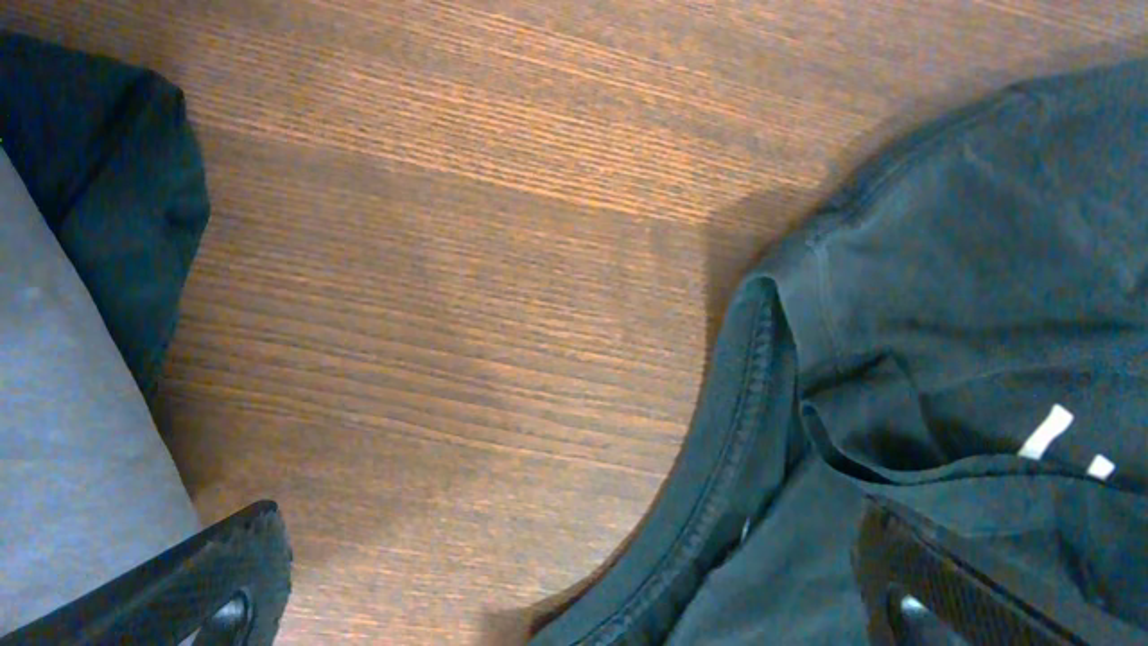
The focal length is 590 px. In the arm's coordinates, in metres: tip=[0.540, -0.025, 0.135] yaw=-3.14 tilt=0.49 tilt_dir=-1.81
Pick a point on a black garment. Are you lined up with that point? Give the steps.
Black garment: at (97, 140)
Going straight down, the gripper lands at: (528, 415)
Error right in the picture ≈ -0.130 m
Error up in the picture ≈ 0.088 m
Picture right, in the arm's axes = (cos(yaw), sin(yaw)) = (cos(-3.14), sin(-3.14)) = (-1.000, -0.002)
Picture up, in the arm's axes = (-sin(yaw), cos(yaw)) = (0.002, -1.000)
Move = error right × picture right + error up × picture up = -0.130 × (-1.000, -0.002) + 0.088 × (0.002, -1.000) = (0.130, -0.088) m
New position = tip + move = (0.540, -0.025) + (0.130, -0.088) = (0.670, -0.113) m
Length of the move = √(0.130² + (-0.088)²) = 0.157 m
Lined up (within 0.02 m)? 0.157 ≥ 0.02, so no
